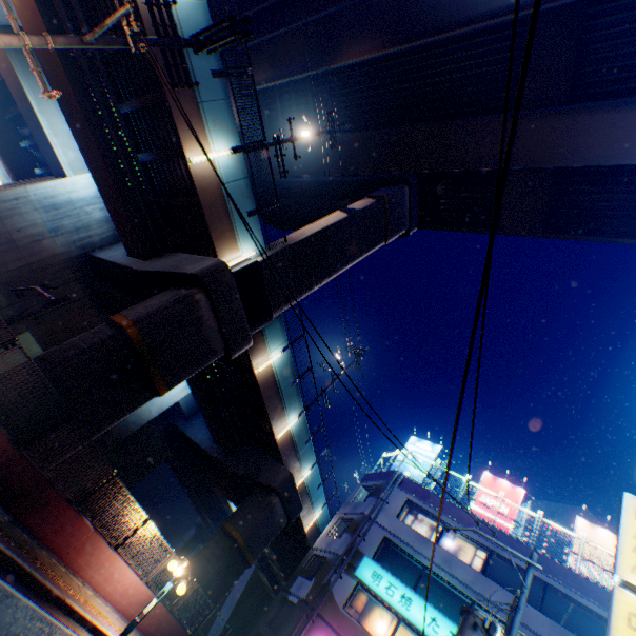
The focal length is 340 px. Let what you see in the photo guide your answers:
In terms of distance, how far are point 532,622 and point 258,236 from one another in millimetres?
23407

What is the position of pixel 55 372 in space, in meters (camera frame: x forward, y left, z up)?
(9.94, 7.83, -1.61)

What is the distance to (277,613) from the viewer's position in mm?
20496

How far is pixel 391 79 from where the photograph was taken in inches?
857

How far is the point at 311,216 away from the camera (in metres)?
28.3

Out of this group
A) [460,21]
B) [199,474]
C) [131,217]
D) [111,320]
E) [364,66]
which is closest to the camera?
[111,320]

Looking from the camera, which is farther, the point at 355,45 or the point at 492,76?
the point at 355,45

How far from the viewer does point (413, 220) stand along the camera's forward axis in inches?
981

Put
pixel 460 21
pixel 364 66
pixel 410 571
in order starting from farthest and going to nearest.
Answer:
pixel 364 66, pixel 410 571, pixel 460 21

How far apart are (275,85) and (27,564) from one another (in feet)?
103

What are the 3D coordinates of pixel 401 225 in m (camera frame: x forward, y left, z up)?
(23.93, -5.90, 6.52)

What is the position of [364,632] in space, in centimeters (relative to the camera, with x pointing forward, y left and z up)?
(1758, -243, -1643)

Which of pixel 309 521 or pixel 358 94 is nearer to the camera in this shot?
pixel 358 94

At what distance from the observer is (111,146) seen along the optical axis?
1316 centimetres

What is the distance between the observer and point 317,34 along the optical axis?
71.7 ft

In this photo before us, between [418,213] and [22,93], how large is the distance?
23.2 metres

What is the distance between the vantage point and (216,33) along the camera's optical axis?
865 cm

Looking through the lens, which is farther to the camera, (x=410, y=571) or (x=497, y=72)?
(x=410, y=571)

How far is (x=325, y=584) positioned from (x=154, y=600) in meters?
12.4

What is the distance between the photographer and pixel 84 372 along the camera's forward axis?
10.5 meters

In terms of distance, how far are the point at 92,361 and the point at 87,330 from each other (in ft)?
33.0

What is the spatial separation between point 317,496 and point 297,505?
381 cm

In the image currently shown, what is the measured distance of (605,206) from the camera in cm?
1835
